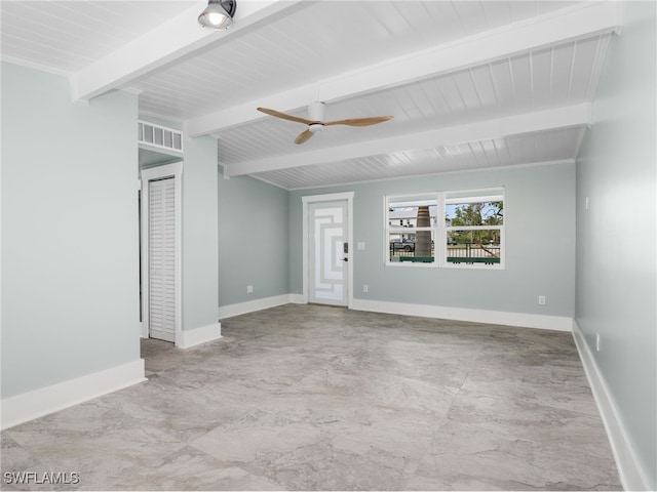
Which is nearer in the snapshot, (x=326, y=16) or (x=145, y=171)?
(x=326, y=16)

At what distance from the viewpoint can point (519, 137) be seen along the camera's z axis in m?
4.17

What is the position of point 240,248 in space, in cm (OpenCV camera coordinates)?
(-145, 4, 624)

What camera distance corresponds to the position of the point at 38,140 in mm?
2629

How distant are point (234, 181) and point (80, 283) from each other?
11.6 ft

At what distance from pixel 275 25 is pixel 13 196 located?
80.8 inches

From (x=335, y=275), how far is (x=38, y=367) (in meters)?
4.92

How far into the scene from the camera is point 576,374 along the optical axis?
3357 millimetres

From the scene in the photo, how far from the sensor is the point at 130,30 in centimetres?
232

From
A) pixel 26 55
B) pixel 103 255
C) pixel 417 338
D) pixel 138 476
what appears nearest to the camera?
pixel 138 476

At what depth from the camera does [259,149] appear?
16.6 feet

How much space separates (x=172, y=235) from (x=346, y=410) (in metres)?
2.87

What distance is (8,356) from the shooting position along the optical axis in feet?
8.13

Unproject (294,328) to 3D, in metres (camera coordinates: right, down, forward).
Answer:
(-0.48, 1.14, 5.22)

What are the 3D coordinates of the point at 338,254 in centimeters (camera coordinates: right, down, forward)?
(18, 16, 699)

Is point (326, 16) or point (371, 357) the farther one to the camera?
point (371, 357)

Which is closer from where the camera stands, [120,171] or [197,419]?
[197,419]

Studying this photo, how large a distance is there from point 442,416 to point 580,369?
1812 mm

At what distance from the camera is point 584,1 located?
212 cm

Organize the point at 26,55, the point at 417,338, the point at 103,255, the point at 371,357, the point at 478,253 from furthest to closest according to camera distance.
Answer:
the point at 478,253 → the point at 417,338 → the point at 371,357 → the point at 103,255 → the point at 26,55

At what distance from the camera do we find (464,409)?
268 centimetres

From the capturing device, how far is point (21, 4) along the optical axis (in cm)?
203

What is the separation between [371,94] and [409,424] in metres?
2.66
